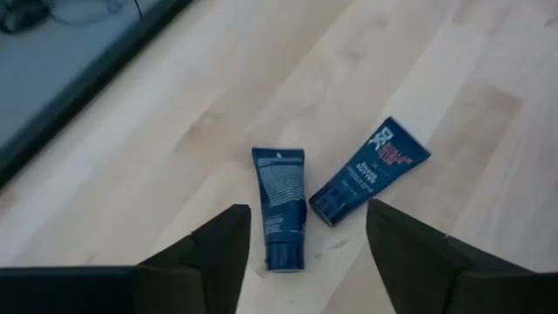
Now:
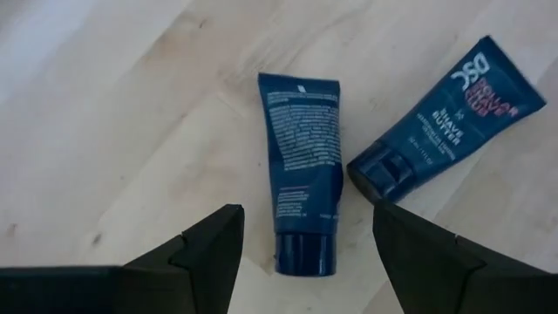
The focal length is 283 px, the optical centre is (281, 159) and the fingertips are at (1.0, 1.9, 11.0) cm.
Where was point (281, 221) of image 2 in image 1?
[268, 237]
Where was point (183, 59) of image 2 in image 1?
[205, 141]
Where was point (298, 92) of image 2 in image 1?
[277, 158]
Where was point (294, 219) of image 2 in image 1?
[275, 234]
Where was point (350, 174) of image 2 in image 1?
[312, 207]
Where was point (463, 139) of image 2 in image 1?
[377, 180]
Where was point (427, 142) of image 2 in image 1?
[353, 182]
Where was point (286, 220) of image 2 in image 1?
[271, 235]
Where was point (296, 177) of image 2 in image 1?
[277, 209]
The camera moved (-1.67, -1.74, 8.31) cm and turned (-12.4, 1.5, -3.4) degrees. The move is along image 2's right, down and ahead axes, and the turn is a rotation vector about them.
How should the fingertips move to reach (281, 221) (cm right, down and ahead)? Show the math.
In image 1: (268, 237)
Lens distortion: small
With the camera's turn undone = (268, 237) rotated by (12.4, -1.5, 3.4) degrees = (258, 173)
Shift in y = 173 − 221 = -48 px
Pixels from centre = 173 − 159 = 14 px
Depth = (focal length × move down − pixels from centre × move ahead) ÷ shift = (283 × (-1.74) − 14 × 8.31) ÷ (-48) = (-492.42 − 116.34) ÷ (-48) = -608.76 ÷ (-48) = 12.7 cm
Right of the camera = (x − centre x) × depth ÷ focal length = (281 − 281) × 12.7 ÷ 283 = 0.0 cm
Down from the camera = (y − centre y) × depth ÷ focal length = (221 − 159) × 12.7 ÷ 283 = 2.8 cm
From the fingertips = (right, down, depth) − fingertips = (0.0, 2.8, 12.7) − (1.0, 1.9, 11.0) = (-1.0, 0.9, 1.7) cm
Would closing now pinch that exact spot? maybe
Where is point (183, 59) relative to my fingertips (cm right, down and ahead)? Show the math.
In image 1: (205, 141)
Lens distortion: small
With the camera's turn undone = (205, 141) rotated by (12.4, -1.5, 3.4) degrees = (197, 72)
Shift in x = 197 − 183 = 14 px
Pixels from centre = 197 − 281 = -84 px
Depth = (focal length × move right − pixels from centre × move ahead) ÷ shift = (283 × (-1.67) − (-84) × 8.31) ÷ 14 = (-472.61 − (-698.04)) ÷ 14 = 225.43 ÷ 14 = 16.1 cm
Right of the camera = (x − centre x) × depth ÷ focal length = (183 − 281) × 16.1 ÷ 283 = -5.6 cm
Down from the camera = (y − centre y) × depth ÷ focal length = (59 − 159) × 16.1 ÷ 283 = -5.7 cm
From the fingertips = (right, down, depth) − fingertips = (-5.6, -5.7, 16.1) − (1.0, 1.9, 11.0) = (-6.6, -7.6, 5.1) cm
Would closing now pinch that exact spot? no
